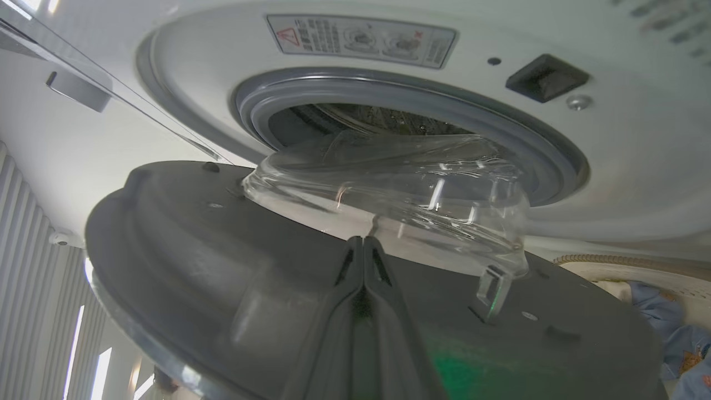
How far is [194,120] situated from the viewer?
0.893 feet

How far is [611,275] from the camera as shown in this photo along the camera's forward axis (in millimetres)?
400

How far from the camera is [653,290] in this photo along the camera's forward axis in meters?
0.387

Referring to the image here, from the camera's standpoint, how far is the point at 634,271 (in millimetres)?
387
